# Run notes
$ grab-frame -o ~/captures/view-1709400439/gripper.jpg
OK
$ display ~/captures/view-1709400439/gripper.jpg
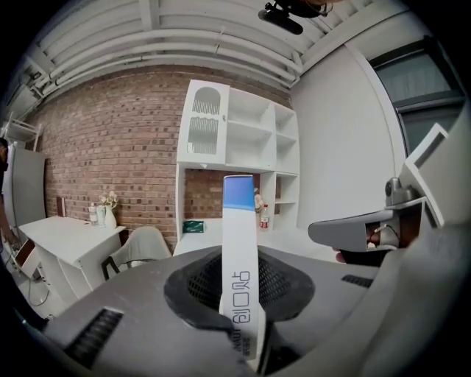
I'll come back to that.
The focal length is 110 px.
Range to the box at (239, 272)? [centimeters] 6.2 cm.
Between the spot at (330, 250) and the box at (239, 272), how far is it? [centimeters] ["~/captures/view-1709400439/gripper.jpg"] 94.1 cm.
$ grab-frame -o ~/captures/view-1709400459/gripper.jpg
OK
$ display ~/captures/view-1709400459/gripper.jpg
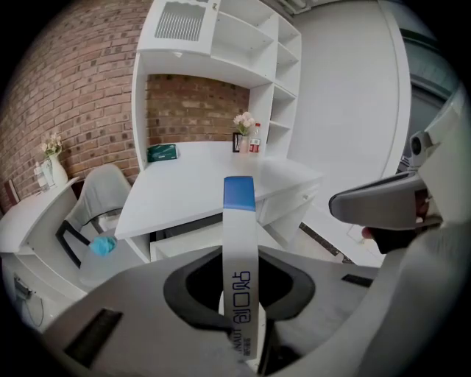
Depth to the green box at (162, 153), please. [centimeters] 51.8 cm.
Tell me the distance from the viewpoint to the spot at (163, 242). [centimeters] 26.1 cm.
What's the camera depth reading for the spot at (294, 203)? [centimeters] 49.3 cm.
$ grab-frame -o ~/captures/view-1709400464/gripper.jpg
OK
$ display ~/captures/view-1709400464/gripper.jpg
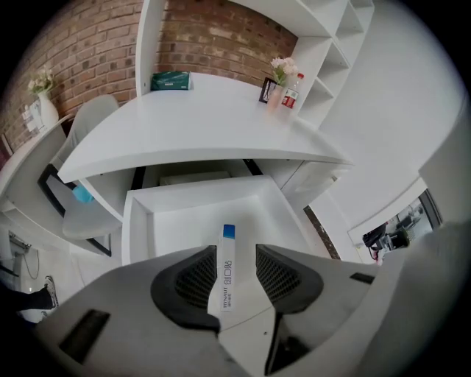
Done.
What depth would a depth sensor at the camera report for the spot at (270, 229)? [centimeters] 27.9 cm.
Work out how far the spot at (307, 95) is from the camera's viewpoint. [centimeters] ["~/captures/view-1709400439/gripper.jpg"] 105.3 cm.
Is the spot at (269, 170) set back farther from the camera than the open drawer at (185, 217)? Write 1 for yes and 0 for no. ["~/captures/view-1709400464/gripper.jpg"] 1
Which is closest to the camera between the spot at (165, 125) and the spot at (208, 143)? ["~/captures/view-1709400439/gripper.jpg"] The spot at (208, 143).
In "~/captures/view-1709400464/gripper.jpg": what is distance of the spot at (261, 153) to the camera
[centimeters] 14.0 cm.
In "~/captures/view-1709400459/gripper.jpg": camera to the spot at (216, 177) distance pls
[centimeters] 38.9 cm.
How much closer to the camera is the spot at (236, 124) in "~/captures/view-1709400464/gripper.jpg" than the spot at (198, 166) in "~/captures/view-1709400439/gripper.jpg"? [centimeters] 63.6 cm.
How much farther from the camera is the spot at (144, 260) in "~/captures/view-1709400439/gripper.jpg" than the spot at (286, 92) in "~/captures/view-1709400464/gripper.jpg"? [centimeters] 20.4 cm.
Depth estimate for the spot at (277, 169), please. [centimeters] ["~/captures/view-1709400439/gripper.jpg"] 86.0 cm.
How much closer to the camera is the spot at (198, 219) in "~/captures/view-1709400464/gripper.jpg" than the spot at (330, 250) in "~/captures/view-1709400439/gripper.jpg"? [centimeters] 33.1 cm.
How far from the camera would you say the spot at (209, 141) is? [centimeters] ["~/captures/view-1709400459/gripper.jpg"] 73.0 cm.
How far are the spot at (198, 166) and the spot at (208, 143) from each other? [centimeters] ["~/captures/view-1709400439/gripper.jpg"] 21.1 cm.
